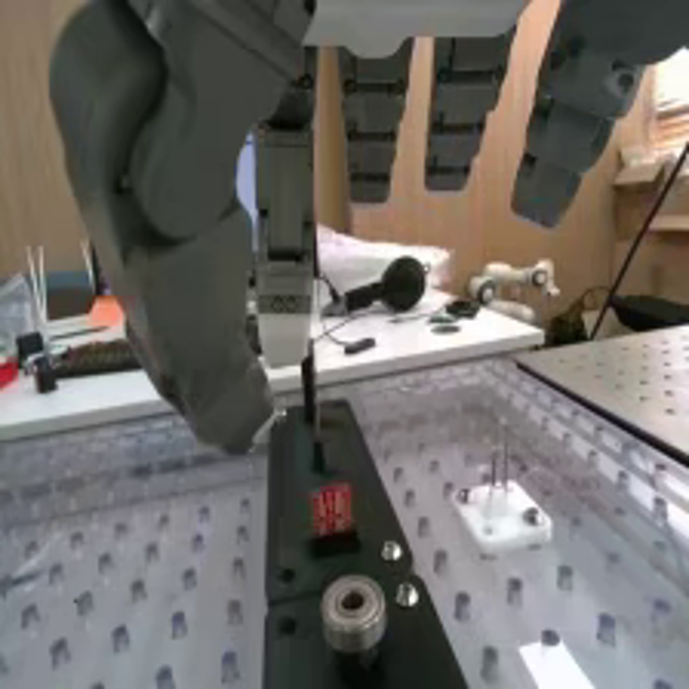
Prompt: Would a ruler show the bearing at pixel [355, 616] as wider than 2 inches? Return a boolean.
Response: False

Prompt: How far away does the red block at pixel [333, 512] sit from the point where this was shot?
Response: 20.8 centimeters

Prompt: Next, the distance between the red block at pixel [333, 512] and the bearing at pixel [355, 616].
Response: 6.2 centimeters

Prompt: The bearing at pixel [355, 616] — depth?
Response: 14.8 centimeters

